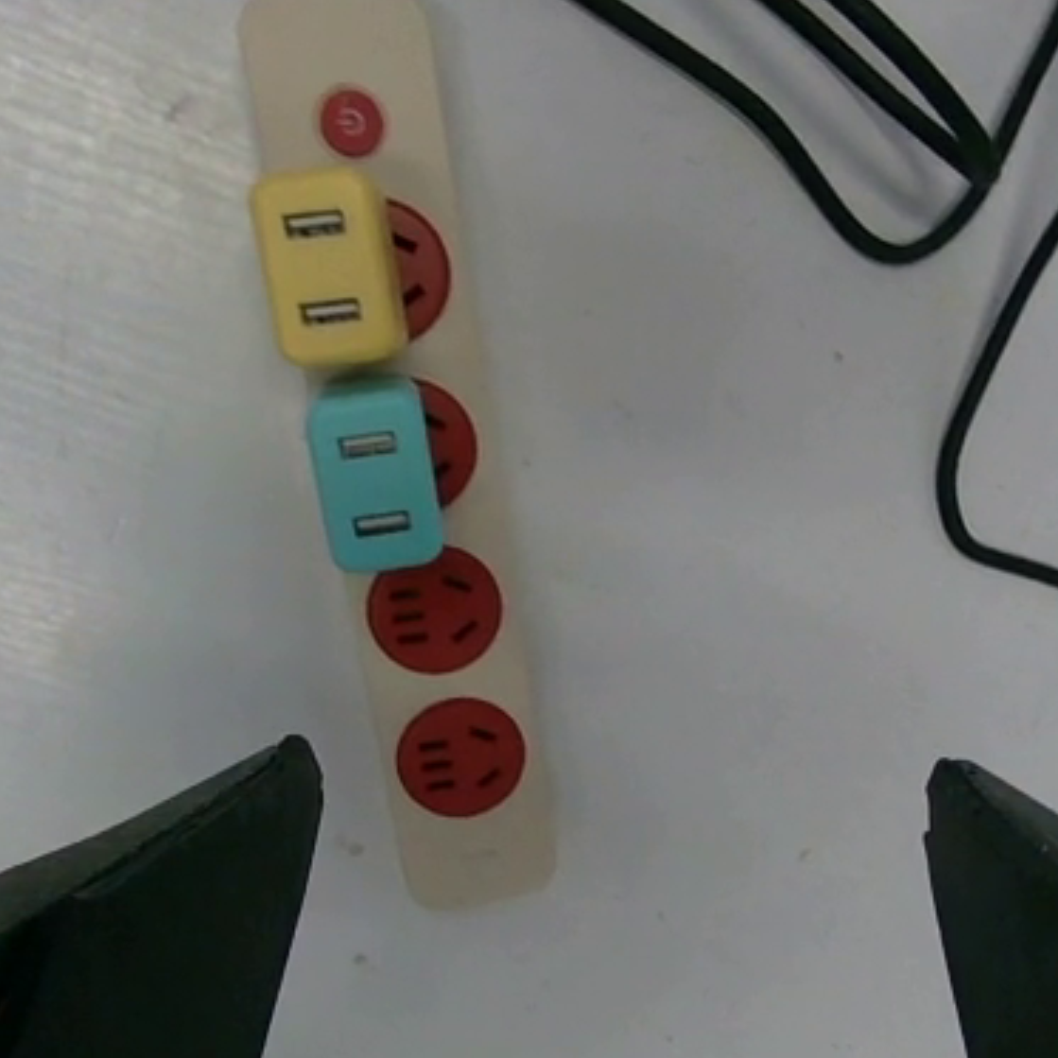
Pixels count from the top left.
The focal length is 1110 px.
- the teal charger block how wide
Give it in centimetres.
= 2.6
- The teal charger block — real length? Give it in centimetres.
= 4.3
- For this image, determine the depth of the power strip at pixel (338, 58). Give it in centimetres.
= 26.6
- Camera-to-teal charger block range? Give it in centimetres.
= 24.9
